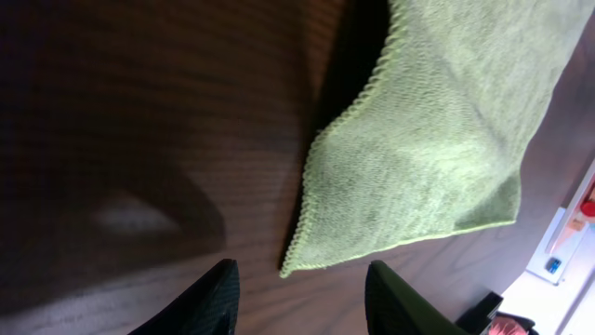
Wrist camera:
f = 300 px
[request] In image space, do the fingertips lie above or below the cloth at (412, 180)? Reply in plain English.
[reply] The fingertips appear below the cloth at (412, 180) in the image.
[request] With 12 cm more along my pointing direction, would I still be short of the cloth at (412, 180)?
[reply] No.
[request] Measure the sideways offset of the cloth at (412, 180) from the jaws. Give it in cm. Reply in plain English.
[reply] The off-center distance of the cloth at (412, 180) from the gripper centerline is 6.2 cm right.
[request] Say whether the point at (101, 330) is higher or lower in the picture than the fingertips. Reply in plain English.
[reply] In the picture, the point at (101, 330) appears lower than the fingertips.
